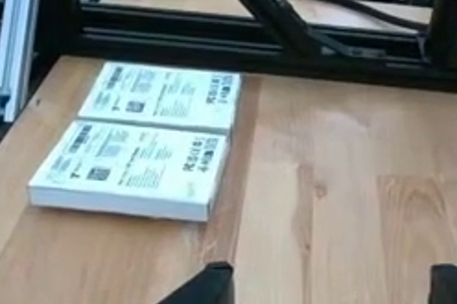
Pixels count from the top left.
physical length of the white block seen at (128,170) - 115 millimetres
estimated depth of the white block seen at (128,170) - 392 millimetres
